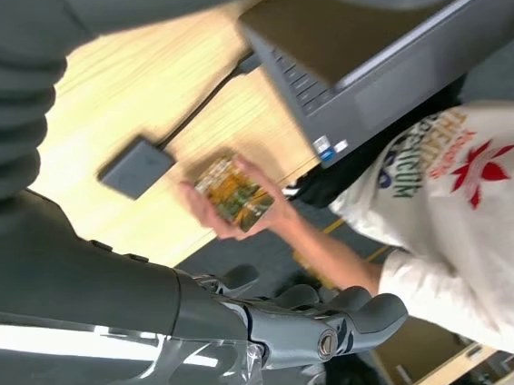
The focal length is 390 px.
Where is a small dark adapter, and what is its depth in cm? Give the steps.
Position in the image: (141, 162)
Edges: (114, 188), (157, 149)
Size in pixels = √((157 − 114)² + (188 − 149)²) = 58 px
Physical size ≈ 6.6 cm
Depth = focal length × physical size ÷ size in pixels = 390 × 6.6 ÷ 58 = 44.4 cm
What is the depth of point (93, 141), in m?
0.402
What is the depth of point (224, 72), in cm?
41.7
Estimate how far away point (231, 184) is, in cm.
47.7
